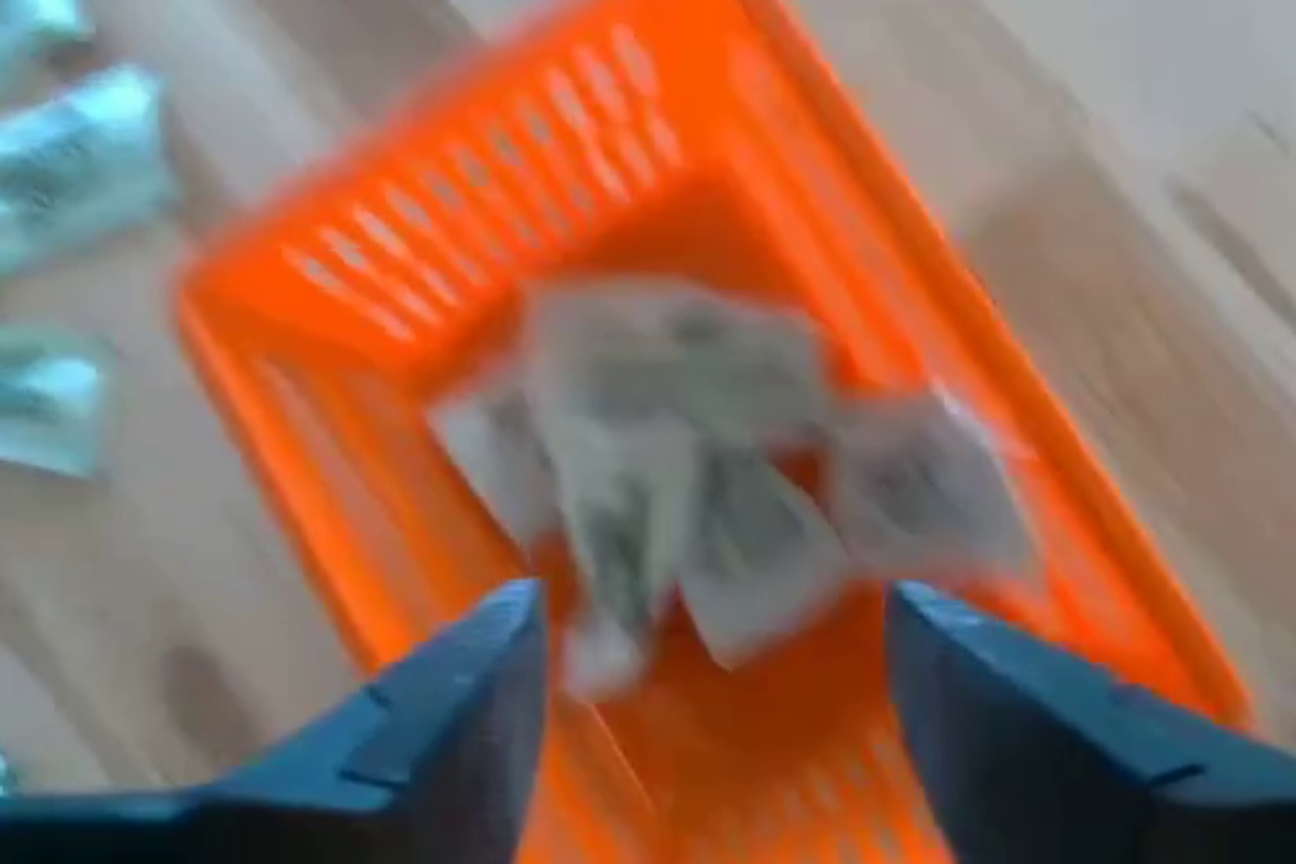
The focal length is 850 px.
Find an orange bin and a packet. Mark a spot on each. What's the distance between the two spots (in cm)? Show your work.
Orange bin: at (642, 143), depth ≈ 17.4 cm
Packet: at (55, 177), depth ≈ 21.1 cm
Gap in the image plane ≈ 14.9 cm
Depth gap = 21.1 - 17.4 = 3.7 cm
Distance = √(gap in the image plane² + depth gap²) = √(14.9² + 3.7²) = 15.4 cm
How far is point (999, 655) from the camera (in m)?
0.08
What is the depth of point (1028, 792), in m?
0.07
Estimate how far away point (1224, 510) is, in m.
0.17
